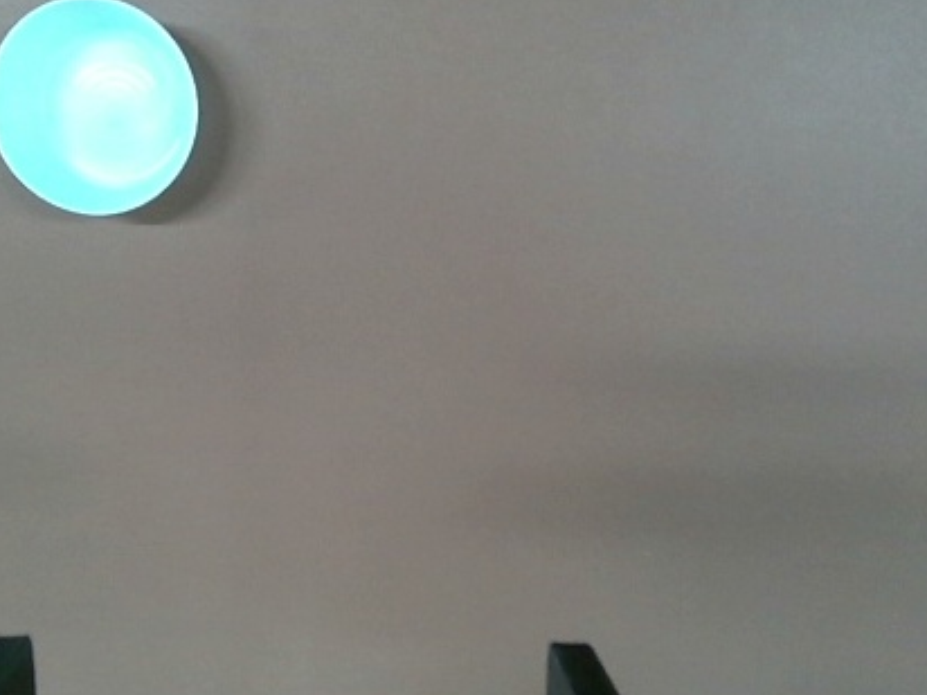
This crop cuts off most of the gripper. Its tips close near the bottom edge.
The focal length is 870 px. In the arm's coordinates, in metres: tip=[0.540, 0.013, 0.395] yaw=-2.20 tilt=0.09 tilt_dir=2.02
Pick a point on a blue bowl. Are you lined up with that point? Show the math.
Blue bowl: at (88, 84)
Going straight down, the gripper lands at: (359, 318)
Gap right in the picture ≈ -0.158 m
Gap up in the picture ≈ 0.144 m
Picture right, in the arm's axes = (cos(yaw), sin(yaw)) = (cos(-2.20), sin(-2.20)) = (-0.589, -0.808)
Picture up, in the arm's axes = (-sin(yaw), cos(yaw)) = (0.808, -0.589)
Move = gap right × picture right + gap up × picture up = -0.158 × (-0.589, -0.808) + 0.144 × (0.808, -0.589) = (0.209, 0.043) m
Target = tip + move = (0.540, 0.013) + (0.209, 0.043) = (0.749, 0.056) m
Distance to move = √(0.209² + 0.043²) = 0.213 m
Lined up (within 0.02 m)? 0.213 ≥ 0.02, so no
